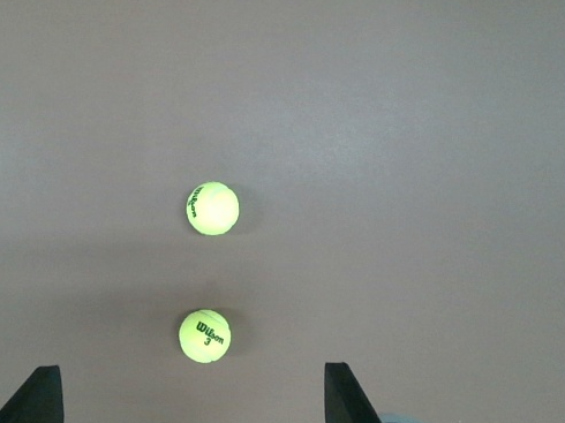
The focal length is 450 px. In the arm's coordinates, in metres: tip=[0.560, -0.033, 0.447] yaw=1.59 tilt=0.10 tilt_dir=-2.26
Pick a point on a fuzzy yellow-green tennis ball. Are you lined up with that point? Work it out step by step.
Fuzzy yellow-green tennis ball: at (203, 331)
Where the gripper would land: (238, 236)
Gap right in the picture: about -0.044 m
Gap up in the picture: about -0.116 m
Picture right, in the arm's axes = (cos(yaw), sin(yaw)) = (cos(1.59), sin(1.59)) = (-0.019, 1.000)
Picture up, in the arm's axes = (-sin(yaw), cos(yaw)) = (-1.000, -0.019)
Move = gap right * picture right + gap up * picture up = -0.044 * (-0.019, 1.000) + (-0.116) * (-1.000, -0.019) = (0.117, -0.042) m
Target = tip + move = (0.560, -0.033) + (0.117, -0.042) = (0.677, -0.075) m
Length of the move = sqrt(0.117^2 + (-0.042)^2) = 0.124 m
Lined up (within 0.02 m)? 0.124 >= 0.02, so no
